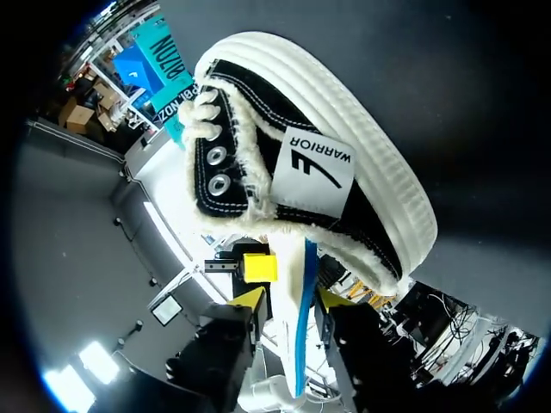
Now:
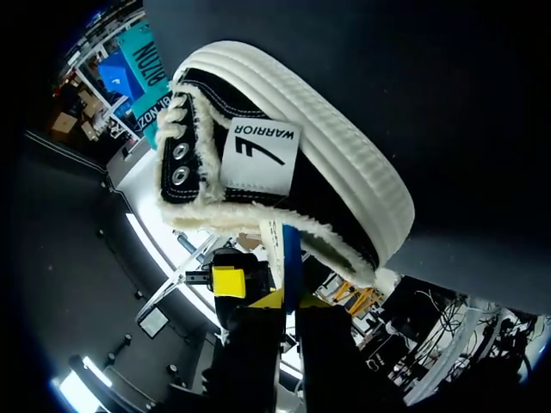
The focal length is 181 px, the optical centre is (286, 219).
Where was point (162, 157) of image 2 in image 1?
[193, 160]
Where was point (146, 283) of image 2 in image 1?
[162, 271]
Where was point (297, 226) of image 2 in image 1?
[345, 249]
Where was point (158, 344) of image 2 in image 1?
[170, 331]
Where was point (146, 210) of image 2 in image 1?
[165, 199]
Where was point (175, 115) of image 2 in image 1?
[205, 113]
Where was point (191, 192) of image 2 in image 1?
[234, 206]
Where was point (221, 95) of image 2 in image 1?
[264, 99]
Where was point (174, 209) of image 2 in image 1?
[215, 224]
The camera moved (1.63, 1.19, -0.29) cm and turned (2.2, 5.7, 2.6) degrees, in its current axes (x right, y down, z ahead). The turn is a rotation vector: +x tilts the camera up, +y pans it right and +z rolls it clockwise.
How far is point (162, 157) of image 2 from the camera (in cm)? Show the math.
In image 1: (193, 160)
Lens distortion: too large to triangulate
Depth by eye ~ 8.8 cm
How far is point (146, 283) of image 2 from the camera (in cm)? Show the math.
In image 1: (162, 271)
Lens distortion: too large to triangulate
Depth by eye ~ 257.8 cm
